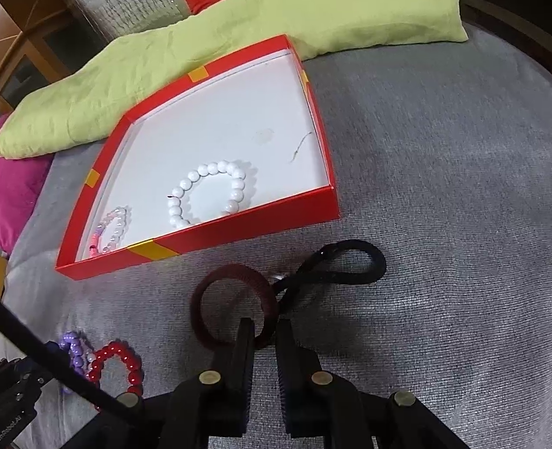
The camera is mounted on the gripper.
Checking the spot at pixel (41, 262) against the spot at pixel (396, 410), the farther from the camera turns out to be the spot at pixel (41, 262).
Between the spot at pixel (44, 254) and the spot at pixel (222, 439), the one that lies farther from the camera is the spot at pixel (44, 254).
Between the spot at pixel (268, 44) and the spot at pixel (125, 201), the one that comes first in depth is the spot at pixel (125, 201).
